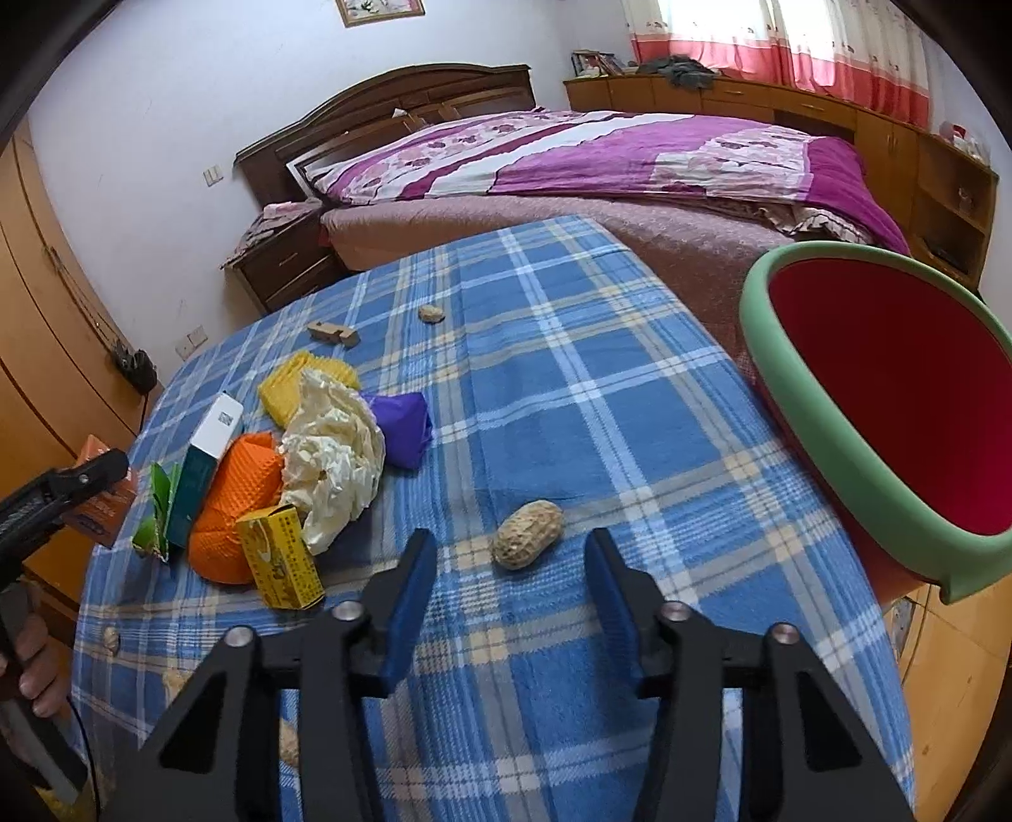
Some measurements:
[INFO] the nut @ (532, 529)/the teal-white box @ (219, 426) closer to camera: the nut
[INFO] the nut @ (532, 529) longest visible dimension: 1.2 in
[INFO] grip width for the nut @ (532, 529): 0.7 in
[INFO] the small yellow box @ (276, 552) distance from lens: 5.0 in
